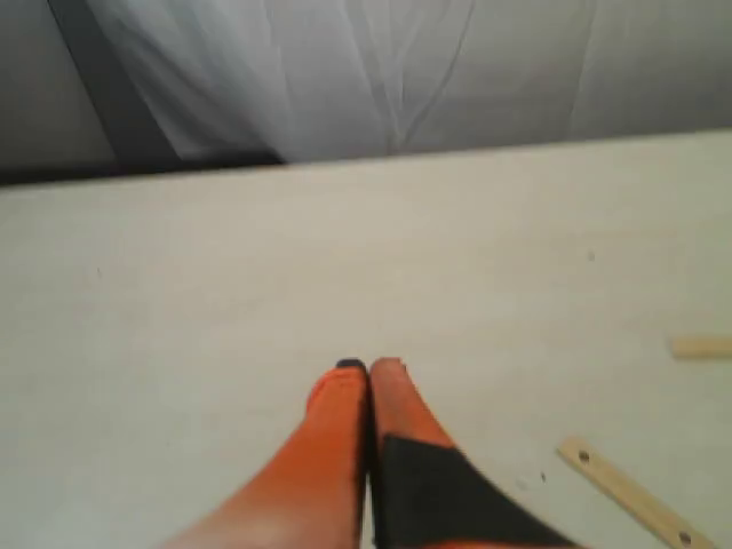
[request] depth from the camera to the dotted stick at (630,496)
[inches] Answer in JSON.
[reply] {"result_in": 15.3}
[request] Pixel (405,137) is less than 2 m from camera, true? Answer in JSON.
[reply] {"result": true}
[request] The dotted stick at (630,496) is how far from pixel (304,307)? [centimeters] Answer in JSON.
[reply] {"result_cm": 29.7}
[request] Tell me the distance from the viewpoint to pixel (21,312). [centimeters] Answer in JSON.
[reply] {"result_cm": 53.3}
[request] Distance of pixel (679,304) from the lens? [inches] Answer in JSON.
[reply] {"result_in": 20.1}
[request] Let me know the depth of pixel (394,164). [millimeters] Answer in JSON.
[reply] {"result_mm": 686}
